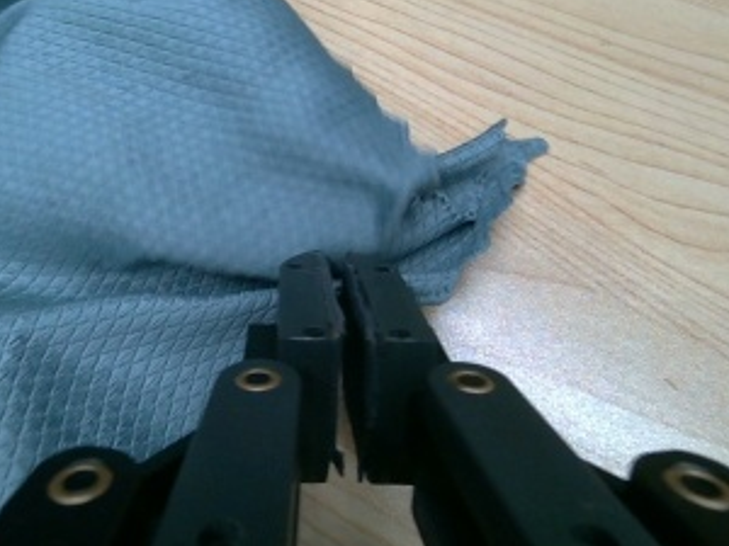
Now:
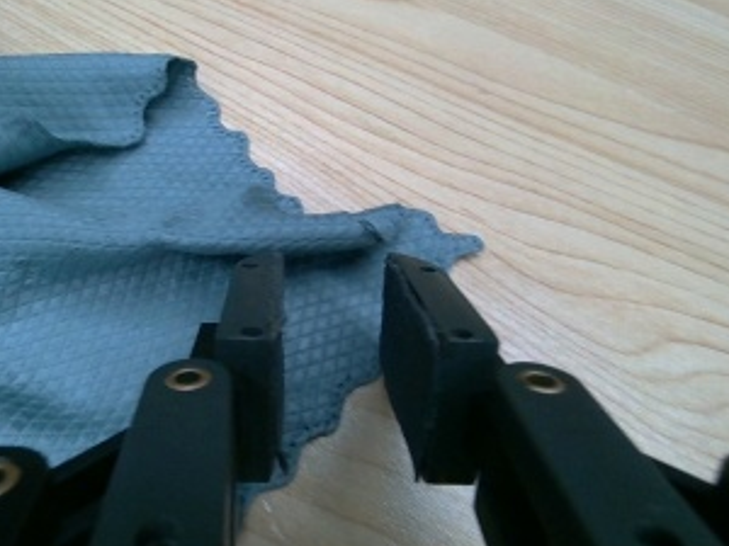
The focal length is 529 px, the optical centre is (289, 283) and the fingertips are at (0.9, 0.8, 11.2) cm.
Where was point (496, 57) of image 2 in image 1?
[620, 5]
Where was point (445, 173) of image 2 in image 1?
[564, 127]
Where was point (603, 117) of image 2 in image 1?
out of view
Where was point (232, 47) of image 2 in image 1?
[342, 6]
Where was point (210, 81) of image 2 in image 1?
[322, 40]
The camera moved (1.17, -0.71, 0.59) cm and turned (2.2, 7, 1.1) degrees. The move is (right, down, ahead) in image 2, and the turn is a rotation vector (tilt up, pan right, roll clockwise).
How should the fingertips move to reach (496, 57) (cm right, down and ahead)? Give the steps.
Same point in image 1: (620, 5)
Lens distortion: small
With the camera's turn undone = (620, 5) rotated by (-2.2, -7, -1.1) degrees = (526, 42)
Parallax in x = 526 - 496 = 30 px
Pixels from centre = 526 - 289 = 237 px
Depth = (focal length · move right - pixels from centre · move ahead) / parallax = (529 · 1.17 - 237 · 0.59) / 30 = (618.93 - 139.83) / 30 = 479.1 / 30 = 16.0 cm
Right of the camera = (x - centre x) · depth / focal length = (496 - 289) · 16.0 / 529 = 6.3 cm
Down from the camera = (y - centre y) · depth / focal length = (57 - 283) · 16.0 / 529 = -6.8 cm
Offset = (right, down, depth) - fingertips = (6.3, -6.8, 16.0) - (0.9, 0.8, 11.2) = (5.4, -7.6, 4.8) cm
Between the fingers? no
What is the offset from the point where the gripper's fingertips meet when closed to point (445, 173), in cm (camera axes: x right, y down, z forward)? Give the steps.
Same point in image 1: (564, 127)
Lens distortion: small
With the camera's turn undone = (564, 127) rotated by (-2.2, -7, -1.1) degrees = (482, 152)
Parallax in x = 482 - 445 = 37 px
Pixels from centre = 482 - 289 = 193 px
Depth = (focal length · move right - pixels from centre · move ahead) / parallax = (529 · 1.17 - 193 · 0.59) / 37 = (618.93 - 113.87) / 37 = 505.06 / 37 = 13.7 cm
Right of the camera = (x - centre x) · depth / focal length = (445 - 289) · 13.7 / 529 = 4.0 cm
Down from the camera = (y - centre y) · depth / focal length = (173 - 283) · 13.7 / 529 = -2.8 cm
Offset = (right, down, depth) - fingertips = (4.0, -2.8, 13.7) - (0.9, 0.8, 11.2) = (3.1, -3.6, 2.5) cm
Between the fingers? no
